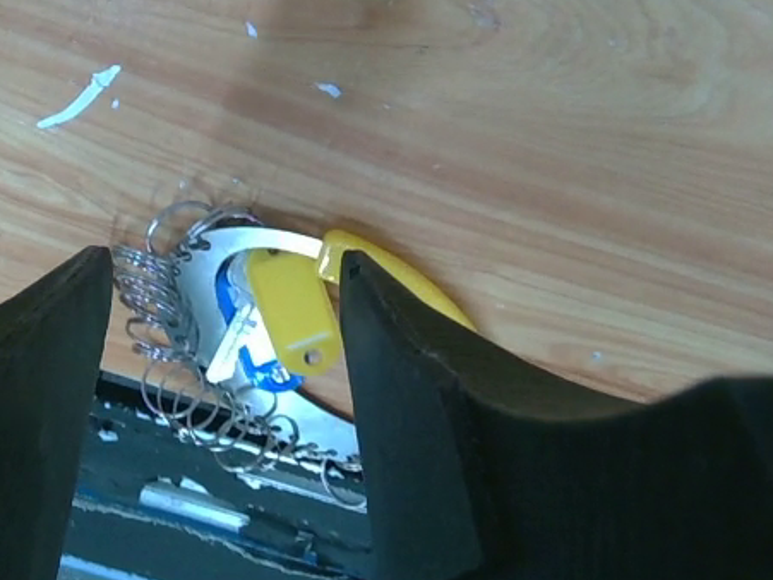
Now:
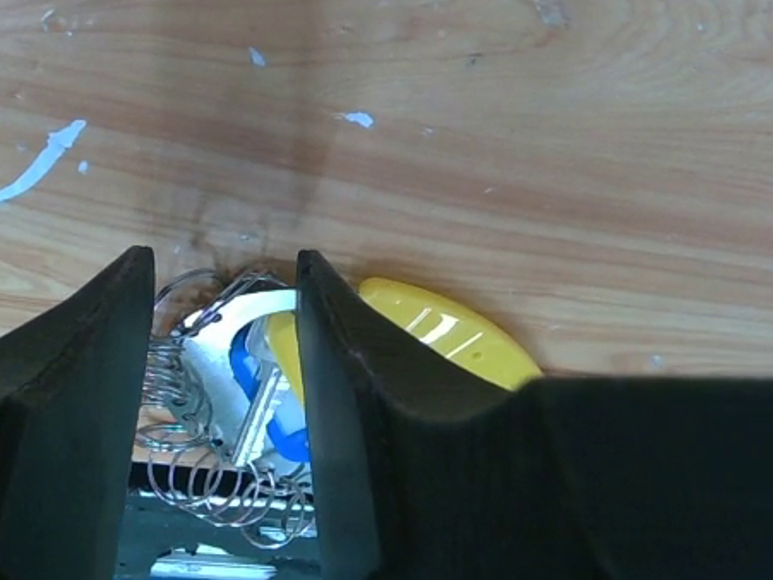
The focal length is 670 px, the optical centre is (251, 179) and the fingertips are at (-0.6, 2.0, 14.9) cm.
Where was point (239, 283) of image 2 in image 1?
[220, 211]
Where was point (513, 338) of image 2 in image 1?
[462, 311]
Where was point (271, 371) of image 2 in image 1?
[247, 301]
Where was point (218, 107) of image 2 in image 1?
[220, 67]
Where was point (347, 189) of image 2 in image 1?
[318, 150]
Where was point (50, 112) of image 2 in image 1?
[95, 56]
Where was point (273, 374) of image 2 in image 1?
[247, 304]
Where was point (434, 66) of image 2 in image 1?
[390, 52]
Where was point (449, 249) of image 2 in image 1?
[405, 217]
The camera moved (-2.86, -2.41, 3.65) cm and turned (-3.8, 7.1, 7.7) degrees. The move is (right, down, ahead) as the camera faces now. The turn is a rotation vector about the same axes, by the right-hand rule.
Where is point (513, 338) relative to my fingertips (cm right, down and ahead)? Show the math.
Match in image 1: (462, 311)
Lens distortion: small
With the camera's turn undone = (462, 311) rotated by (3.8, -7.1, -7.7) degrees = (384, 239)
Shift in x = 384 − 513 = -129 px
Pixels from centre = 384 − 251 = 133 px
Depth = (focal length × move right − pixels from centre × move ahead) / shift = (670 × (-2.86) − 133 × 3.65) / (-129) = (-1916.2 − 485.45) / (-129) = -2401.65 / (-129) = 18.6 cm
Right of the camera = (x − centre x) × depth / focal length = (513 − 251) × 18.6 / 670 = 7.3 cm
Down from the camera = (y − centre y) × depth / focal length = (338 − 179) × 18.6 / 670 = 4.4 cm
Offset = (right, down, depth) − fingertips = (7.3, 4.4, 18.6) − (-0.6, 2.0, 14.9) = (7.9, 2.4, 3.7) cm
Between the fingers? no
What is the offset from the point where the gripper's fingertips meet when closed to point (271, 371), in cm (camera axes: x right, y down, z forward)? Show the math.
Match in image 1: (247, 301)
Lens distortion: small
With the camera's turn undone = (247, 301) rotated by (3.8, -7.1, -7.7) degrees = (178, 261)
Shift in y = 261 − 371 = -110 px
Pixels from centre = 261 − 179 = 82 px
Depth = (focal length × move down − pixels from centre × move ahead) / shift = (670 × (-2.41) − 82 × 3.65) / (-110) = (-1614.7 − 299.3) / (-110) = -1914 / (-110) = 17.4 cm
Right of the camera = (x − centre x) × depth / focal length = (271 − 251) × 17.4 / 670 = 0.5 cm
Down from the camera = (y − centre y) × depth / focal length = (371 − 179) × 17.4 / 670 = 5.0 cm
Offset = (right, down, depth) − fingertips = (0.5, 5.0, 17.4) − (-0.6, 2.0, 14.9) = (1.1, 3.0, 2.5) cm
Between the fingers? no
